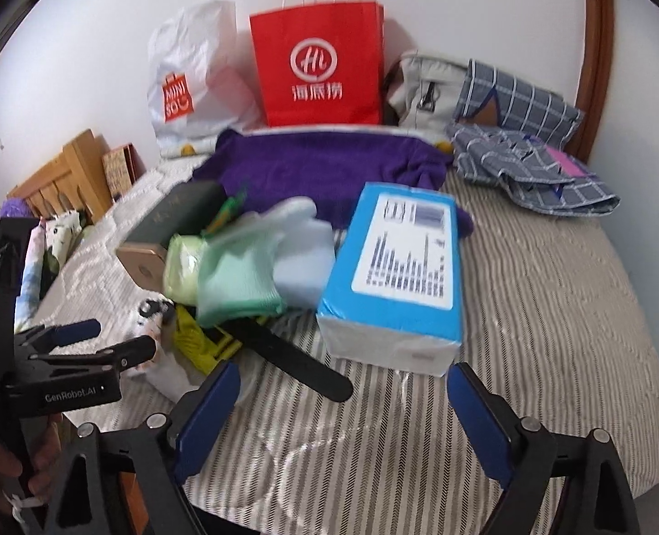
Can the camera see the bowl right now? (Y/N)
N
Does pixel (291, 348) lie beyond 0.3 m of the camera? (Y/N)
N
how far pixel (210, 384) from pixel (189, 262)
Roughly 0.150 m
